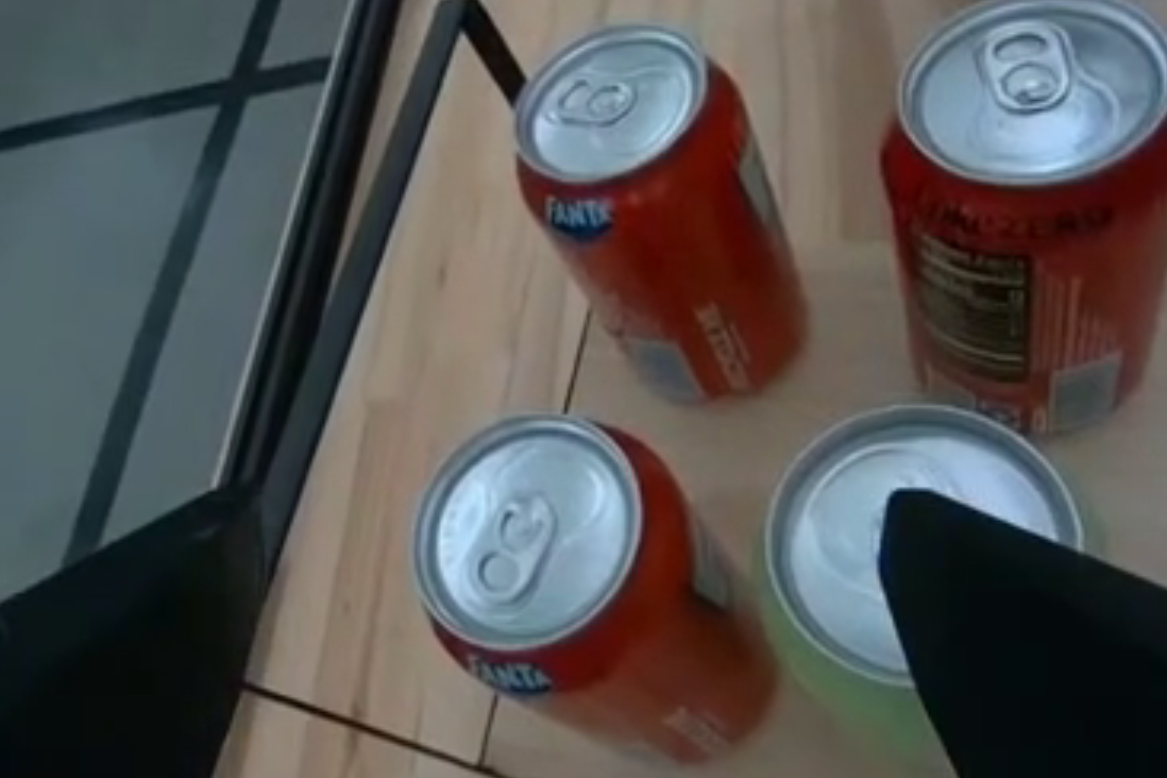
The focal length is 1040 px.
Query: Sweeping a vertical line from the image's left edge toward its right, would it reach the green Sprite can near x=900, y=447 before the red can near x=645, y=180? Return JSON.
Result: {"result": "no"}
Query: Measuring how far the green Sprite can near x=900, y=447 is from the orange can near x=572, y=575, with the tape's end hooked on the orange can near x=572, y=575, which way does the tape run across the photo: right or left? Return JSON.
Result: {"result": "right"}
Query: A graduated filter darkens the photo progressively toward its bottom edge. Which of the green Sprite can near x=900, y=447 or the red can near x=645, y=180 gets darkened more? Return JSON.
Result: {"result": "the green Sprite can"}
